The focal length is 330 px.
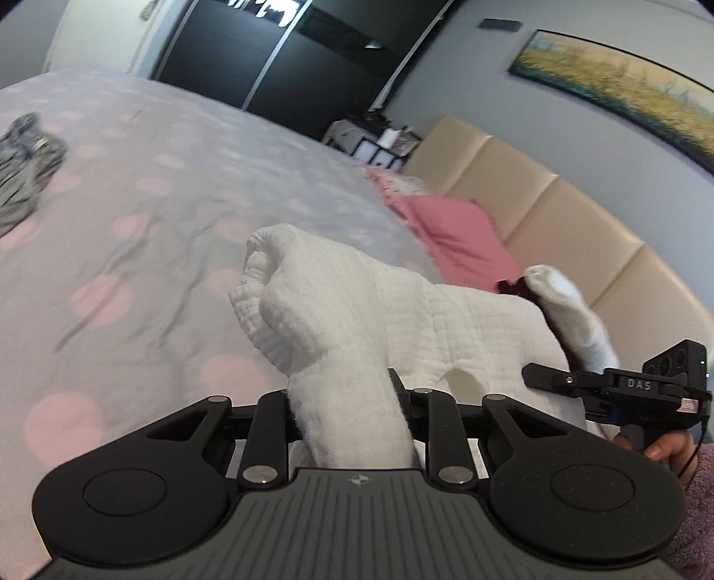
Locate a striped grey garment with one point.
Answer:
[22, 179]

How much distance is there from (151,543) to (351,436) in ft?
0.186

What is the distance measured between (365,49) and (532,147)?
157.2 centimetres

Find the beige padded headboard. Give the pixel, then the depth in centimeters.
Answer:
(558, 214), 108.9 centimeters

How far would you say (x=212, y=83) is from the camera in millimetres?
1843

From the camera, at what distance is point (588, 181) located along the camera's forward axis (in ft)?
3.464

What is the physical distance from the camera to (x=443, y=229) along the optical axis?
1.110 meters

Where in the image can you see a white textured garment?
(357, 304)

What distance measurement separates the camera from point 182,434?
0.075 meters

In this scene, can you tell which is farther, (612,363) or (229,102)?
(229,102)

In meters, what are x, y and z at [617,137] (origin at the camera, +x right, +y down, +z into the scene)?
(1.061, -0.657, 0.933)

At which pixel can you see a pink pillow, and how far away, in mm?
(446,232), 1096 mm

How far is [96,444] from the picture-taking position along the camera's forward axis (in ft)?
0.596

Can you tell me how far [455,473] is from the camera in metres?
0.060

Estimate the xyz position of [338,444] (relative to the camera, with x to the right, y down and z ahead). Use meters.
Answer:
(-0.005, 0.038, 0.081)

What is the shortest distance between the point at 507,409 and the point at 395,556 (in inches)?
2.29

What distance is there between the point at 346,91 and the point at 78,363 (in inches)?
102.12

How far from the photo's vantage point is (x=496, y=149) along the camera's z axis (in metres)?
1.373

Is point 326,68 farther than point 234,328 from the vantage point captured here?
Yes

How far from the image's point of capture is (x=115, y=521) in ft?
0.122

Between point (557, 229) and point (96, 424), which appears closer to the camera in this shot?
point (96, 424)
